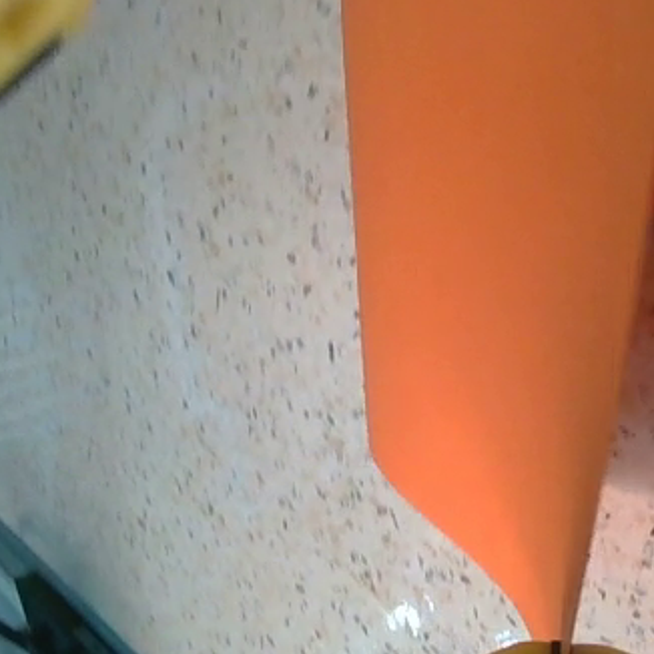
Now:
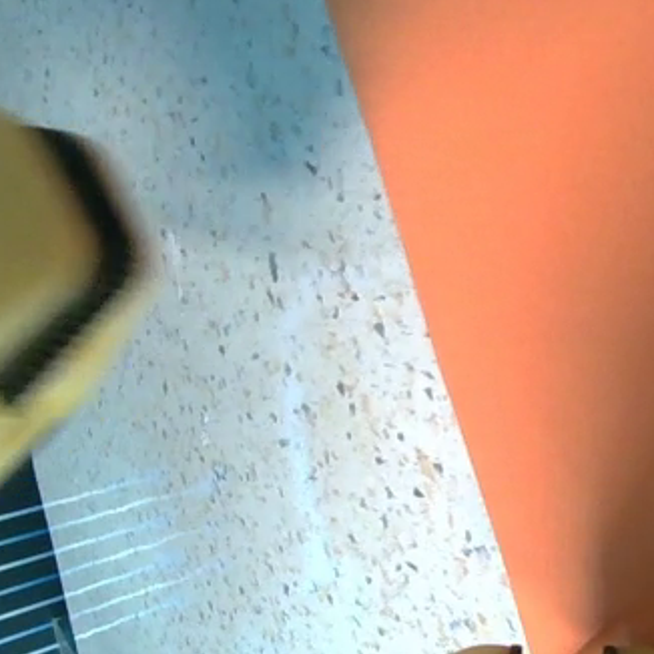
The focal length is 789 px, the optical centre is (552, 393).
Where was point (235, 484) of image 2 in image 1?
[91, 89]
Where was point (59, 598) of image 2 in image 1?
out of view
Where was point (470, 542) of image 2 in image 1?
out of view
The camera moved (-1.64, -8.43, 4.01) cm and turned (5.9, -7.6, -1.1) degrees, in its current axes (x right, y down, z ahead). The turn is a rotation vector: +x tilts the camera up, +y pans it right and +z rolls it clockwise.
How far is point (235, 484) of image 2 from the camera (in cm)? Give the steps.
Same point in image 1: (91, 89)
Lens distortion: too large to triangulate
Depth ≈ 19.4 cm
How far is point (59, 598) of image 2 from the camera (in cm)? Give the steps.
Same point in image 1: out of view, so can't triangulate
Depth ≈ 55.9 cm
